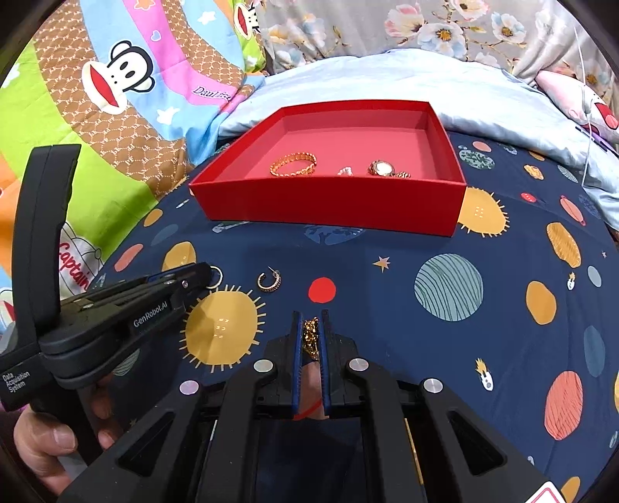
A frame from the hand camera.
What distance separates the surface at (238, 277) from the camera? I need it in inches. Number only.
7.3
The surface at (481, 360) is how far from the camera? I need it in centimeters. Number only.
10.5
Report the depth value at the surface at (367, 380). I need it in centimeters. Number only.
6.7
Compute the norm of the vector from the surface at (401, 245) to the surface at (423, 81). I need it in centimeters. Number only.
55.4
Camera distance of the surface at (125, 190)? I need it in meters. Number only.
0.282
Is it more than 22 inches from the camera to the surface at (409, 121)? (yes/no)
no
